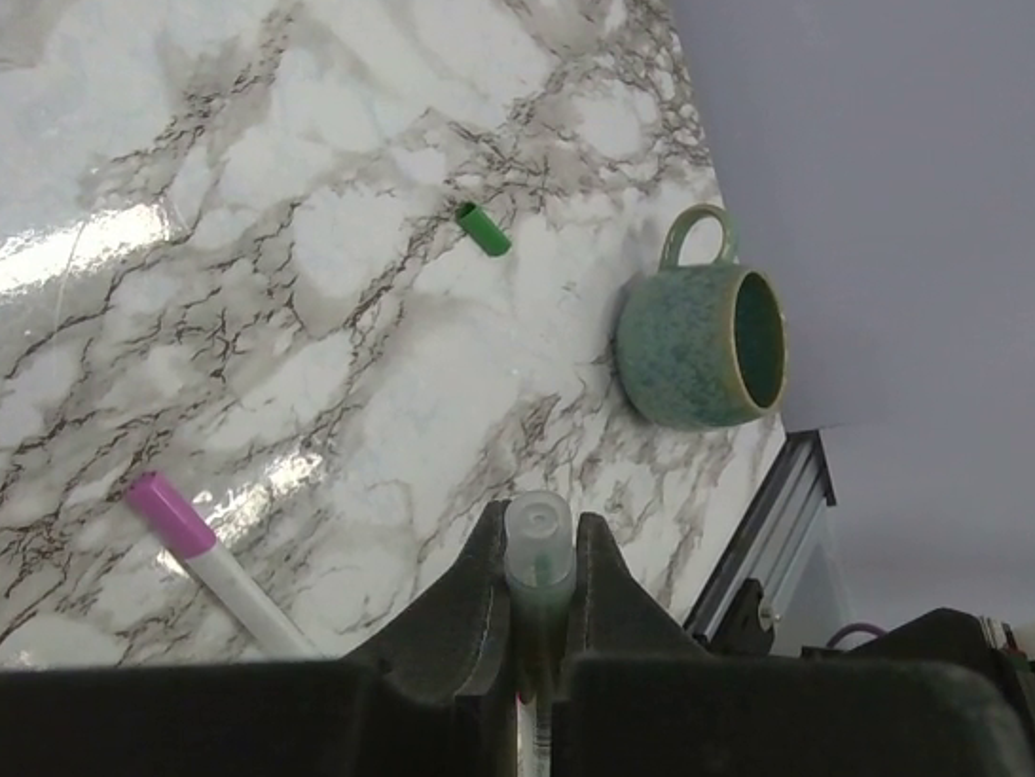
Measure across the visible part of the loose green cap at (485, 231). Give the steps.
Actual size ≈ 3.3 cm
Edge pixels: (459, 206), (506, 252)
Size in the image = √((506 - 459)² + (252 - 206)²) = 66 px
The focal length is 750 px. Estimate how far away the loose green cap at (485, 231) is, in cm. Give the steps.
Depth = focal length × actual size / size in the image = 750 × 3.3 / 66 = 37.5 cm
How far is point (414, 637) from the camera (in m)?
0.083
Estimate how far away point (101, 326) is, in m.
0.235
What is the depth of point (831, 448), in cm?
77.0
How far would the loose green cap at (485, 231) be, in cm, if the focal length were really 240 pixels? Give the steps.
Depth = focal length × actual size / size in the image = 240 × 3.3 / 66 = 12.0 cm
